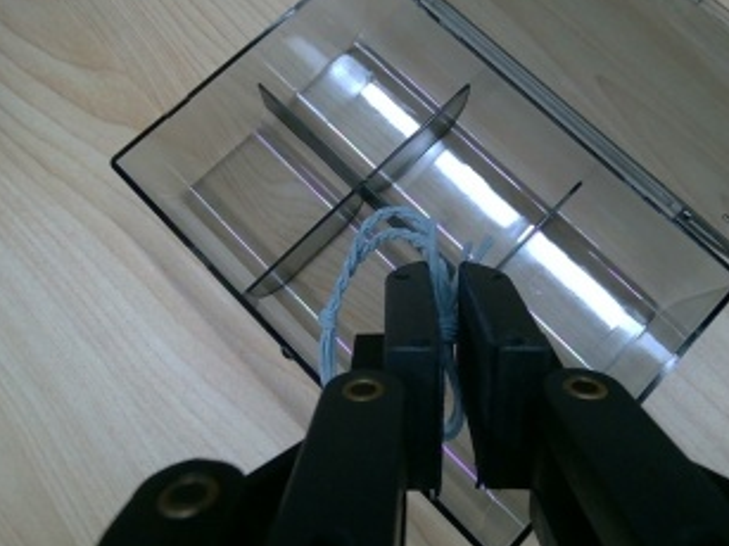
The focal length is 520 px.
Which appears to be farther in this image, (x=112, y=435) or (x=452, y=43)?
(x=452, y=43)

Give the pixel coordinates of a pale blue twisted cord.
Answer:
(347, 274)

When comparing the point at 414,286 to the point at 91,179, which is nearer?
the point at 414,286

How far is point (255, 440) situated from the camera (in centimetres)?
20.6

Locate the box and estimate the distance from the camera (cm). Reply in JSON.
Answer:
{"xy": [153, 143], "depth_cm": 19.1}

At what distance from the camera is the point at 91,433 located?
0.210m

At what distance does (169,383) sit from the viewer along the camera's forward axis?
21.2 cm

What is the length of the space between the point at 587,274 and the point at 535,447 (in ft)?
0.511

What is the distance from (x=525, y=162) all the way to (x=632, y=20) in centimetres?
9.1

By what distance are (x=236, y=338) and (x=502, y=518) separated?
0.413ft

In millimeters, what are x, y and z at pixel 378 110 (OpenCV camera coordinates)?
(7, -73, 230)

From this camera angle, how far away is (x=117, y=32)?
24.7 cm

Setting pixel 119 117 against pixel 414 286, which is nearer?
pixel 414 286

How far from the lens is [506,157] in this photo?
222mm

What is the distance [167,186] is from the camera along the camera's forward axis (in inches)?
8.84

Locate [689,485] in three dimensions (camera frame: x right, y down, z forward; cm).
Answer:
(3.3, 2.1, 4.9)

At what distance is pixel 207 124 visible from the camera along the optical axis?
0.210 m

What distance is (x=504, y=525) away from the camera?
0.634 feet

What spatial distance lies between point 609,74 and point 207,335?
21.1cm
